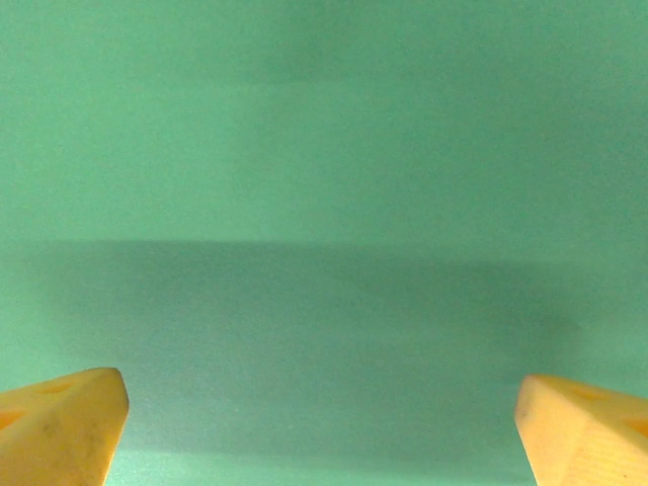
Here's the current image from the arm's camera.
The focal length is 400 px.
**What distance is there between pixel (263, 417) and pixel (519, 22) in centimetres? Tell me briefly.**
Estimated: 11.0 centimetres.

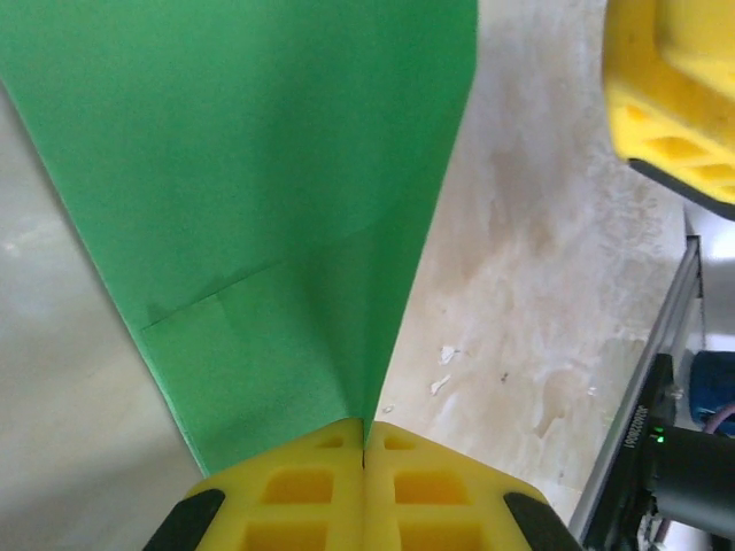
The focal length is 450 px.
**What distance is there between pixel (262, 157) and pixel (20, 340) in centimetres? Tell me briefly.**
Estimated: 5.4 centimetres.

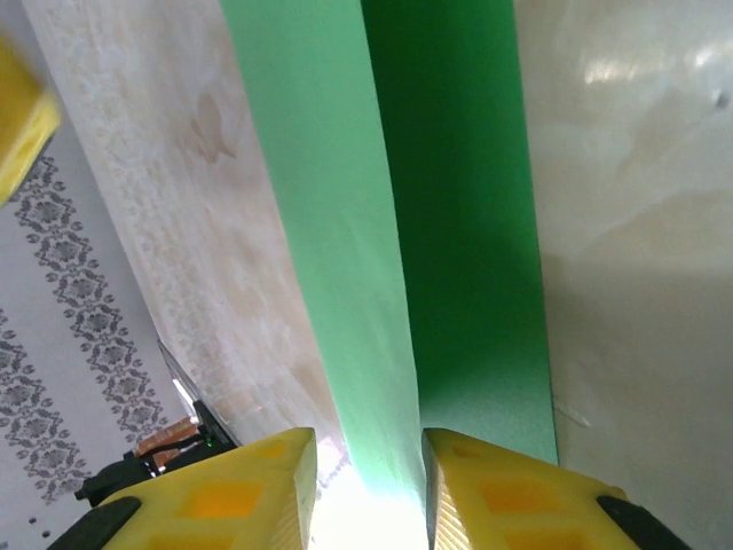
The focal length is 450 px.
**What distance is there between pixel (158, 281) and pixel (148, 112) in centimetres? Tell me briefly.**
Estimated: 26.4 centimetres.

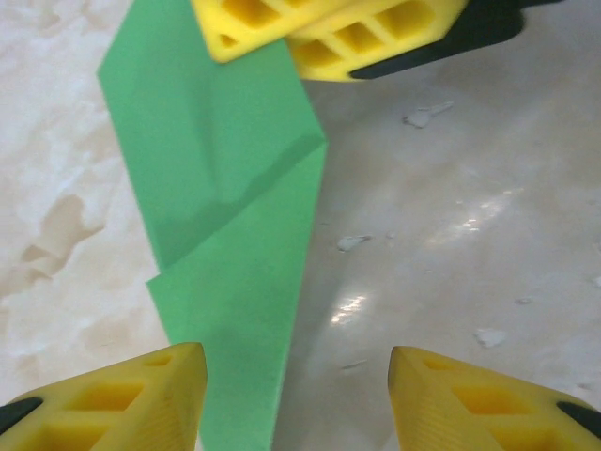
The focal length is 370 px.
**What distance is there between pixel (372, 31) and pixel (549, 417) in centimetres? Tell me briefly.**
Estimated: 7.5 centimetres.

